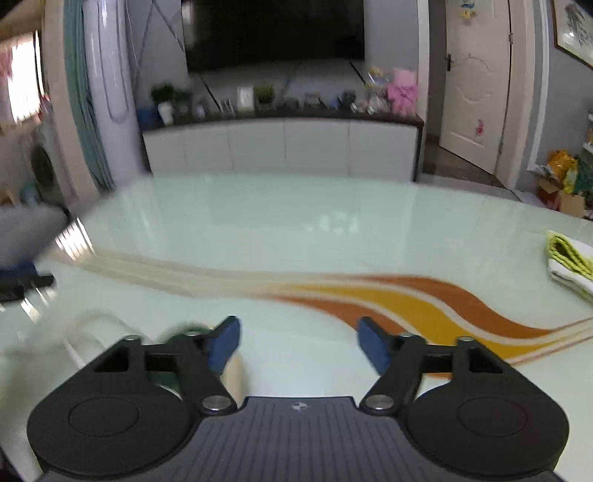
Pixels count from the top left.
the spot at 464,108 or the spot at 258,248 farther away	the spot at 464,108
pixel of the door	478,82
